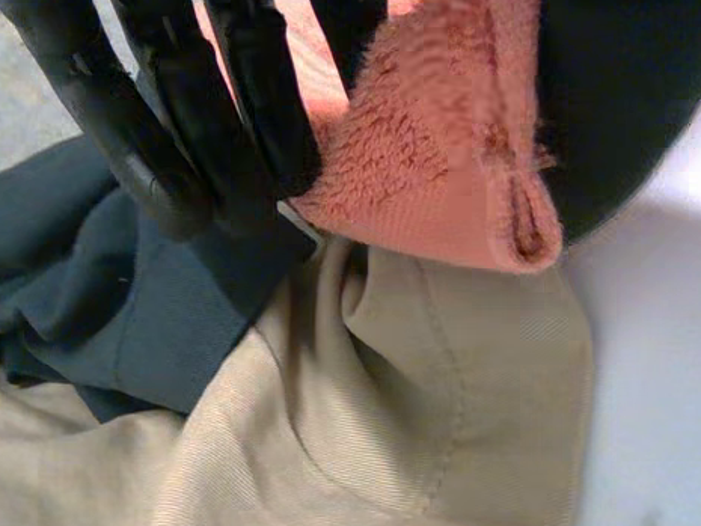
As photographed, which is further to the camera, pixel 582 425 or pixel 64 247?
pixel 64 247

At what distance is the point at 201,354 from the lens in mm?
154

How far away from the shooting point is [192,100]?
0.114 meters

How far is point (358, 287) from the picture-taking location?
0.477ft

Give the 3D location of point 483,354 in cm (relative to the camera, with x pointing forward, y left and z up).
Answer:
(12.9, -2.8, -2.0)

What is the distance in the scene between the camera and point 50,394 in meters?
0.222

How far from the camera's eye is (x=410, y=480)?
4.97 inches

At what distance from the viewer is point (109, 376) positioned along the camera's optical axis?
17.7 centimetres

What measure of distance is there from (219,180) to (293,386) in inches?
2.13

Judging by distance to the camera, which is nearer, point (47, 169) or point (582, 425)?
point (582, 425)

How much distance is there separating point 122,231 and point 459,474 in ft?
0.391

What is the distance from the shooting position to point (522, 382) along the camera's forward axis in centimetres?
12.5

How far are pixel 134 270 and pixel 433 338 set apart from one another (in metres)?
0.090

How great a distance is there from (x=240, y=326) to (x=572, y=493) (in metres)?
0.082

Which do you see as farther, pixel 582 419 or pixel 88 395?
pixel 88 395

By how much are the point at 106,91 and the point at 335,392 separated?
0.269ft

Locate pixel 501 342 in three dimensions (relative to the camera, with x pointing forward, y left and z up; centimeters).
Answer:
(12.7, -3.2, -1.7)

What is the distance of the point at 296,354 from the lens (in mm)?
147

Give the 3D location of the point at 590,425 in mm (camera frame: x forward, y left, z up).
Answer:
(119, -47, -32)

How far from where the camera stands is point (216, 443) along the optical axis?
0.426ft
